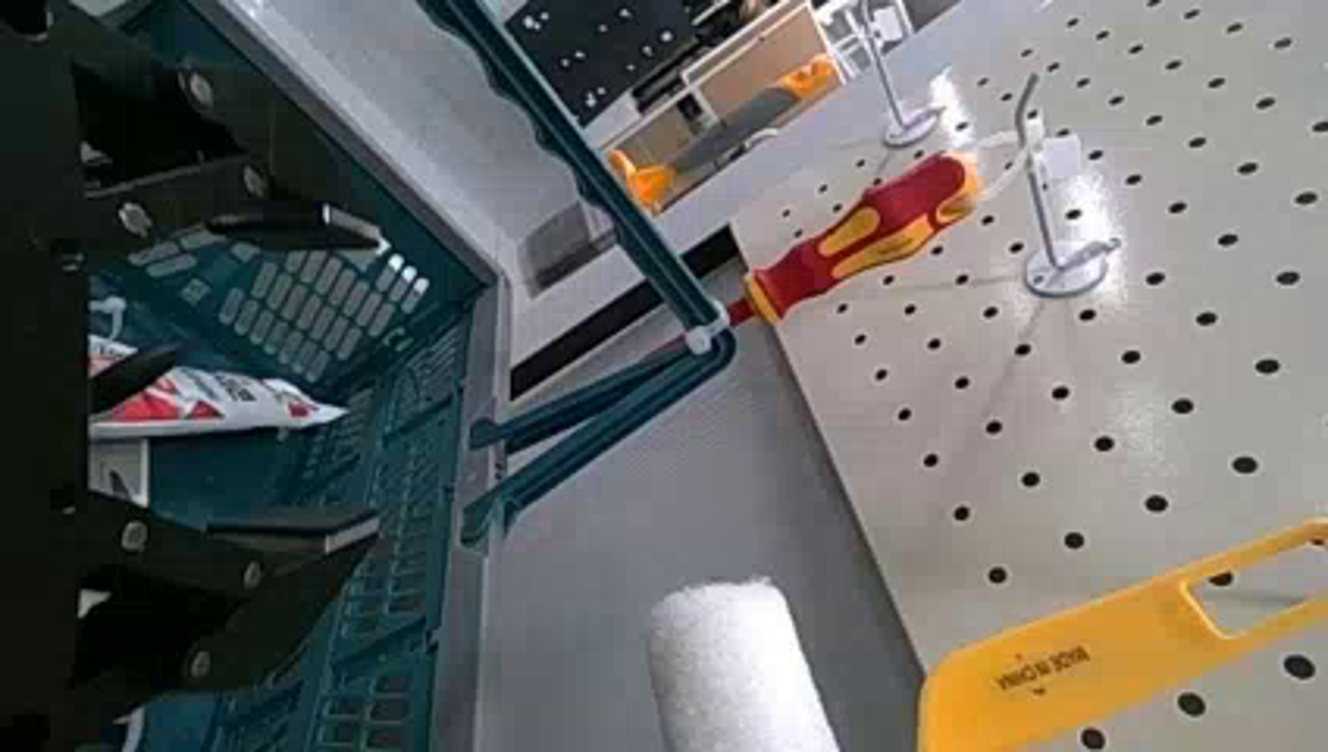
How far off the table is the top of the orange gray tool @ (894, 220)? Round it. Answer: 12 centimeters
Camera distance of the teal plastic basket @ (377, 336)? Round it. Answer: 39 centimeters
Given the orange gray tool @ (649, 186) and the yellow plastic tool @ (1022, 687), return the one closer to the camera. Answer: the yellow plastic tool
